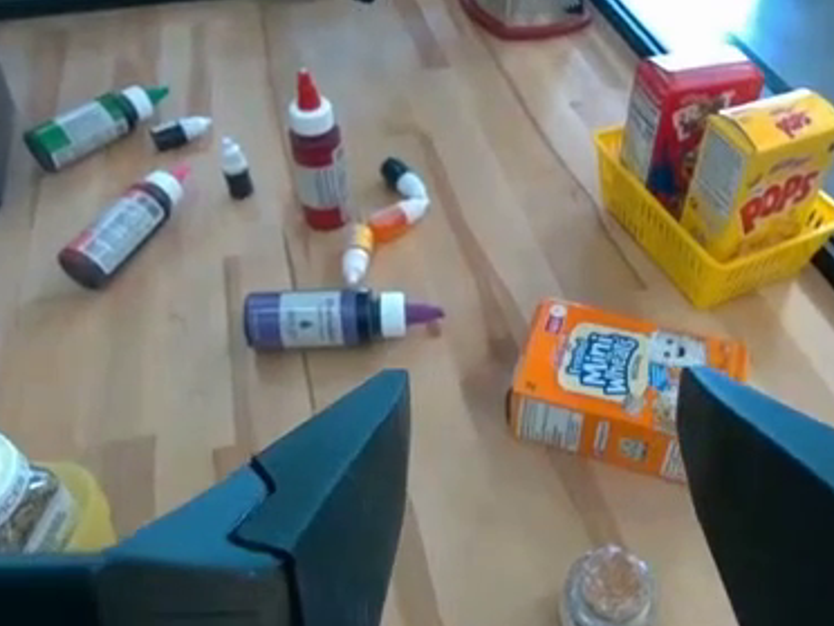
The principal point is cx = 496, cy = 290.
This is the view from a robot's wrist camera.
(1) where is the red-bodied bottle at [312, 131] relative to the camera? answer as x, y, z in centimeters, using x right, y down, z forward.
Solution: (-11.5, -9.6, 47.3)
